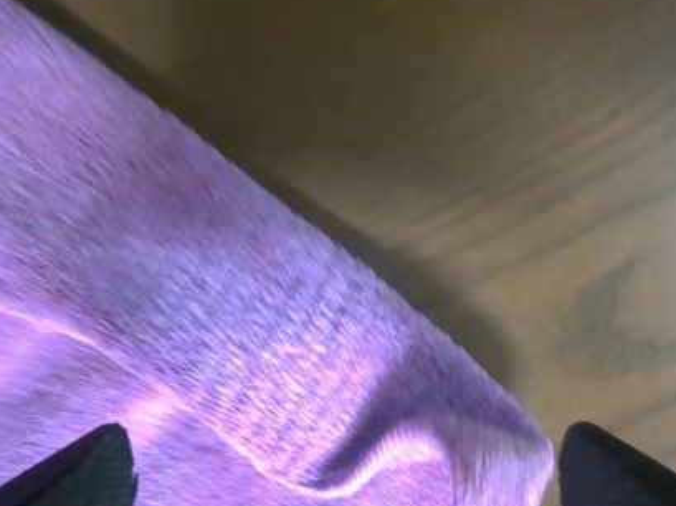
In your own frame, how far and which ways do you need to move to touch the cloth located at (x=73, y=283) in cm?
left 6.4 centimeters, up 1.5 centimeters, forward 4.3 centimeters
